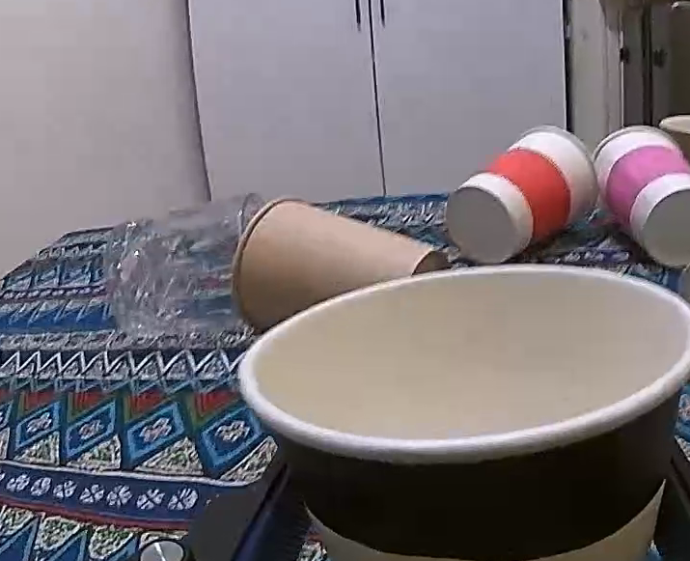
Operator: How far back from the lens is the point at 380,313?
Robot: Approximately 11.6 centimetres.
Operator: For this image, determine the depth of the point at 576,187.
Robot: Somewhere near 35.9 centimetres.
Operator: Point to a brown paper cup.
Robot: 324,268
